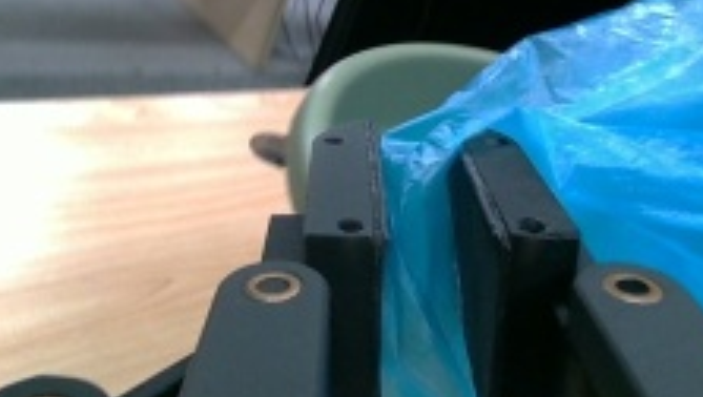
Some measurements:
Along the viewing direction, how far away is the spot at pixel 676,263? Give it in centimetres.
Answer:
11 centimetres
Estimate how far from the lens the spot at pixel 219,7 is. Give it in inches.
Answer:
90 inches
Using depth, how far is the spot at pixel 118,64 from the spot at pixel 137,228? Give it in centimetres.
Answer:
162 centimetres
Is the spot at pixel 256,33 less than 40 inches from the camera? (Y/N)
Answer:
N
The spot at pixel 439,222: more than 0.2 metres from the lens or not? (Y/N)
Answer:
N
